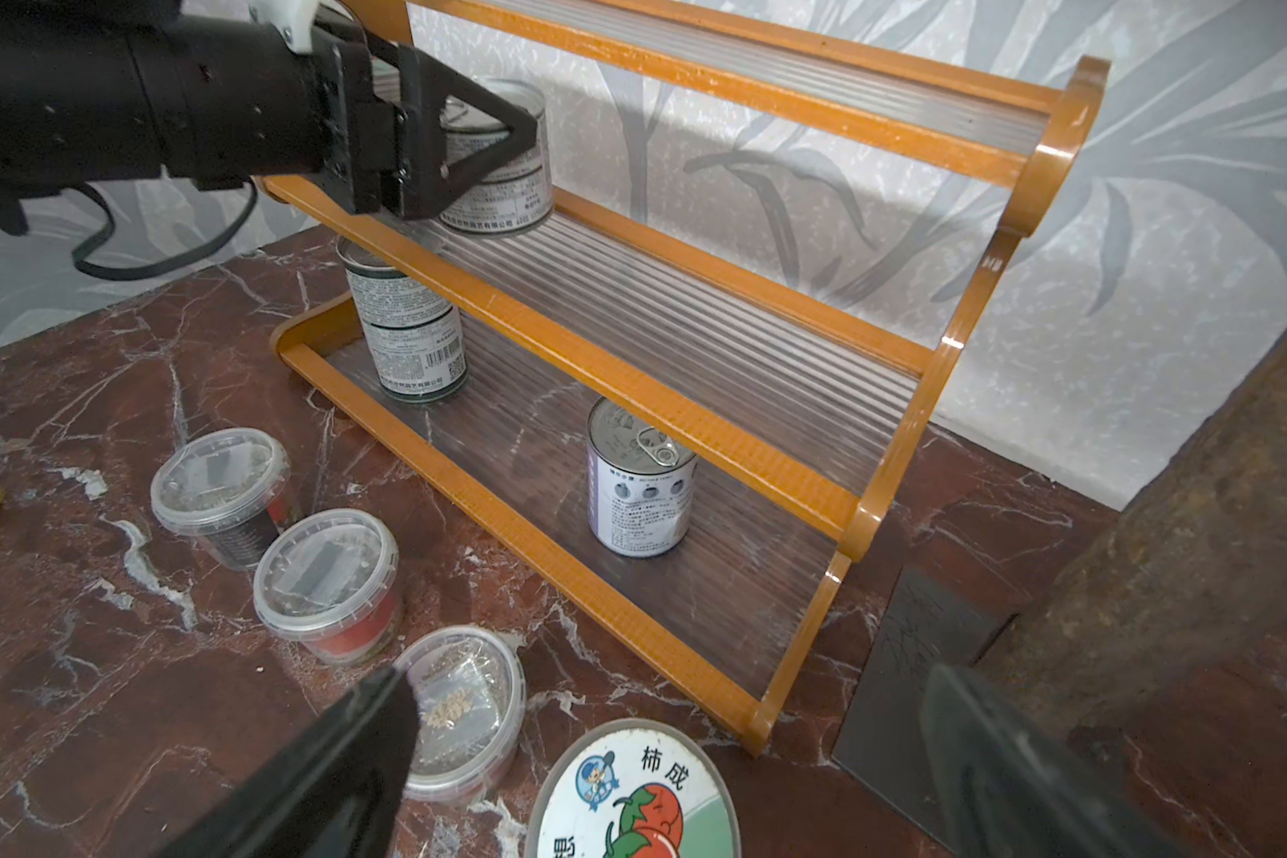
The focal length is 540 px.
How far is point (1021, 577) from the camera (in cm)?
40.4
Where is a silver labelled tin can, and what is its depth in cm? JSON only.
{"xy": [639, 465], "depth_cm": 32.5}
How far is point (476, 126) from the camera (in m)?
0.289
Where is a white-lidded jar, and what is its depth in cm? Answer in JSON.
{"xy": [324, 579], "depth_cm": 30.1}
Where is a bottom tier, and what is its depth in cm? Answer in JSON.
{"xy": [720, 609], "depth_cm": 36.2}
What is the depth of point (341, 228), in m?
0.375
